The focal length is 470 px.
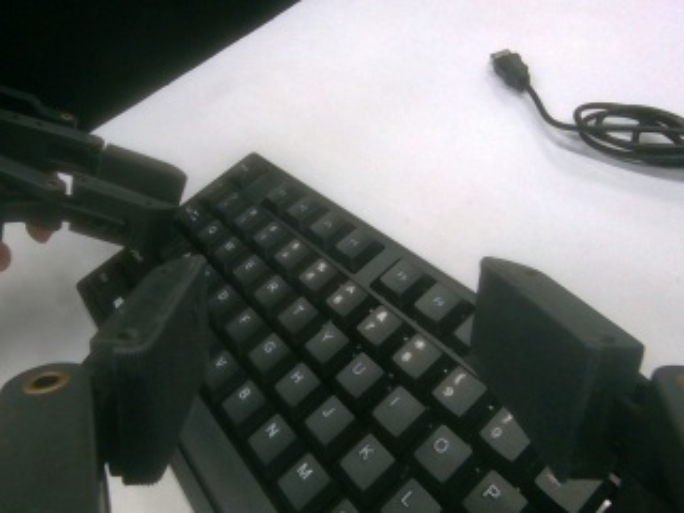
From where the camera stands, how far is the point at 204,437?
0.549ft

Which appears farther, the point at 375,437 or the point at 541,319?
the point at 375,437

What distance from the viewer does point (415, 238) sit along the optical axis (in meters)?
0.233

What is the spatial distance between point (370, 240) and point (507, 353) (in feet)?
0.394

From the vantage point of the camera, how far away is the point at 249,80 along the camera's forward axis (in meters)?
0.376

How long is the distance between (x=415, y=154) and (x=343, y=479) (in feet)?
0.609

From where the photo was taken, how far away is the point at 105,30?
39.4 cm

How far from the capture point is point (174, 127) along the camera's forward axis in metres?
0.352

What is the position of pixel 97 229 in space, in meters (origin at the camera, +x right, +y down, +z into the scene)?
(-0.109, -0.012, 0.196)

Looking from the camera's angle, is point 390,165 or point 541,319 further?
point 390,165

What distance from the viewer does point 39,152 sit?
0.657 feet

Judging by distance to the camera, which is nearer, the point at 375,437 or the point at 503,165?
the point at 375,437

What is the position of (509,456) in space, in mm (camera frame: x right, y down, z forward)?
(49, 59, 141)

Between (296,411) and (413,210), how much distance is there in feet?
0.410

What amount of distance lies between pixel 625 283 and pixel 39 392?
0.207 meters

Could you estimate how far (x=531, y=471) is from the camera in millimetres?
139

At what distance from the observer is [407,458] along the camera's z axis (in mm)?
149

